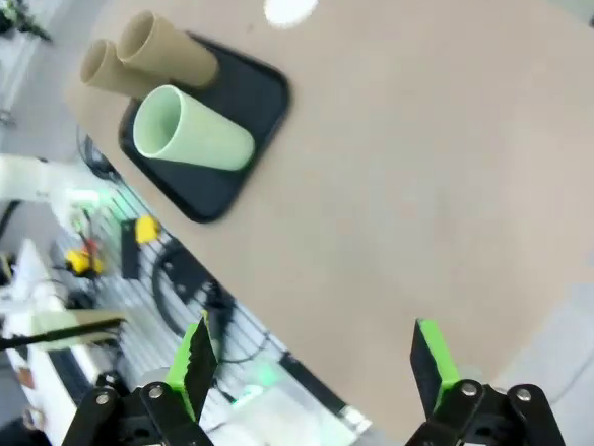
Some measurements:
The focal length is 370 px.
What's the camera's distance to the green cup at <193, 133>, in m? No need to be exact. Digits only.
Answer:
0.40
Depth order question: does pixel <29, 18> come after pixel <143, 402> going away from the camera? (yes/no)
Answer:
Yes
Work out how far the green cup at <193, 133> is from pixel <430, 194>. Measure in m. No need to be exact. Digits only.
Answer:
0.28
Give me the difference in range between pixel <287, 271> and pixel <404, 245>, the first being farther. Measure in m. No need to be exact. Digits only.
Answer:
0.07
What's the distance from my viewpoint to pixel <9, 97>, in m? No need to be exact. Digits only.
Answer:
2.89
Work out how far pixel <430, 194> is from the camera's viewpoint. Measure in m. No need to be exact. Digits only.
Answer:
0.41
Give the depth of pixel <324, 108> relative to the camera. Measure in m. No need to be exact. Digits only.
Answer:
0.48
